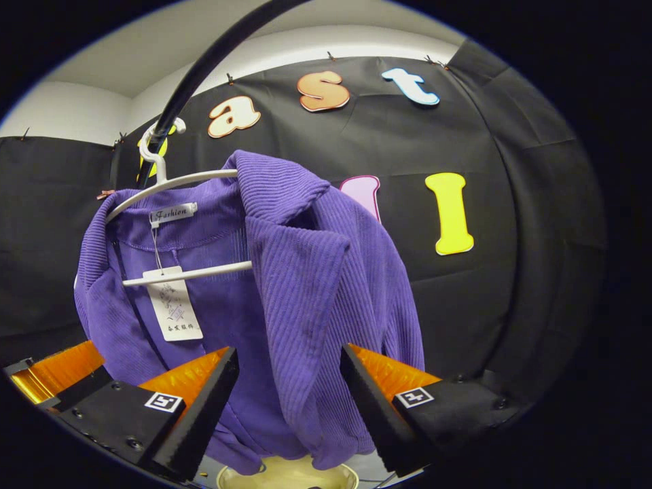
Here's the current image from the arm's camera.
Is the spot at (195,103) more remote from the camera than the spot at (310,264)?
yes
Please report the distance between the lens and the spot at (155,109). (Unit: cm)
That's 89.2 cm.
Say the depth of the spot at (211,244). (Unit: cm)
It's roughly 16.9 cm from the lens.
